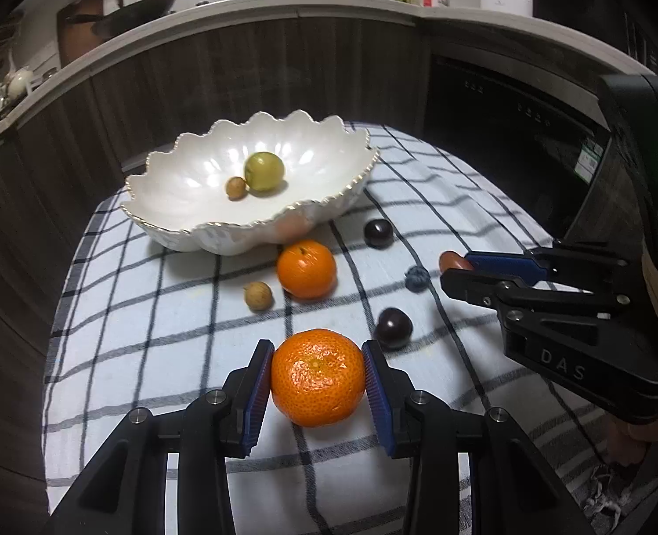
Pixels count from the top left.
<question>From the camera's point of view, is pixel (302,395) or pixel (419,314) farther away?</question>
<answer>Pixel (419,314)</answer>
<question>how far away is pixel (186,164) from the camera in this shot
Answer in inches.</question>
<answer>Roughly 12.5 inches</answer>
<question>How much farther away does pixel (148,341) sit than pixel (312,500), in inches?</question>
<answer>Roughly 2.7 inches</answer>
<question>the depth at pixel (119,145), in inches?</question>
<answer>Roughly 21.7 inches</answer>
